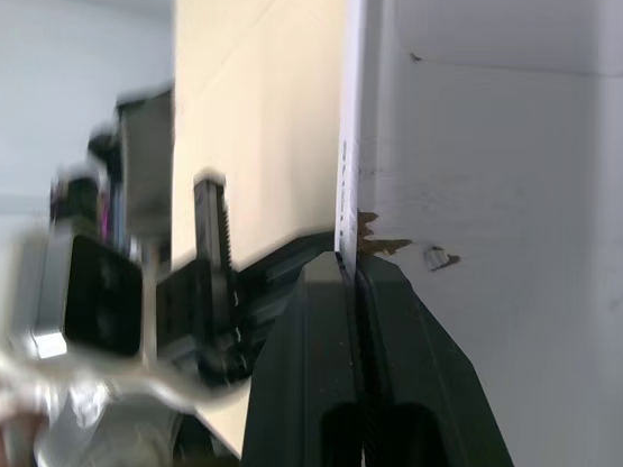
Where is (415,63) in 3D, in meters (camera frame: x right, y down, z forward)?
(0.026, -0.042, 0.108)

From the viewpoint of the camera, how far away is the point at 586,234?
118 millimetres

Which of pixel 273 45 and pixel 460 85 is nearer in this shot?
pixel 460 85

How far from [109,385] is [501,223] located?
12.6 cm

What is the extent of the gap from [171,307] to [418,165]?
0.332 ft

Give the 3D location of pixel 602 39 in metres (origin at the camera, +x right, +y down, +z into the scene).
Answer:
(0.082, -0.055, 0.124)

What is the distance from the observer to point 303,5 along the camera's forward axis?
290 mm

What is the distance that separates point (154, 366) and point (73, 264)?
0.04m

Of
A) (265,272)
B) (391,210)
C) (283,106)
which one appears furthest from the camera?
(283,106)

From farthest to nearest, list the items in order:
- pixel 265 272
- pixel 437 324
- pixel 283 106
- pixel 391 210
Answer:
pixel 283 106 > pixel 265 272 > pixel 391 210 > pixel 437 324

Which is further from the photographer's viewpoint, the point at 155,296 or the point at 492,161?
the point at 155,296

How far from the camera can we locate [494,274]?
0.368ft

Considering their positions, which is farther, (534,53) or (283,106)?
(283,106)

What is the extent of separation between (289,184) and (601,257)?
22.0 cm

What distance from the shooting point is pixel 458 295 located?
0.11 metres

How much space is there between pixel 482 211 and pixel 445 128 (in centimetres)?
2.3

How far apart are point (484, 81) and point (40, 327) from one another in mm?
134

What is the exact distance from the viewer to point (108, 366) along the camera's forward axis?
0.13 m

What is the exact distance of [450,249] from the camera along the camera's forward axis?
10.9cm

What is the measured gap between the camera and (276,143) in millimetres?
329

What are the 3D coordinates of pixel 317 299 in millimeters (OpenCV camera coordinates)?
(1, 11, 72)

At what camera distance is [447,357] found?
0.07 m

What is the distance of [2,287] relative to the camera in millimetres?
121
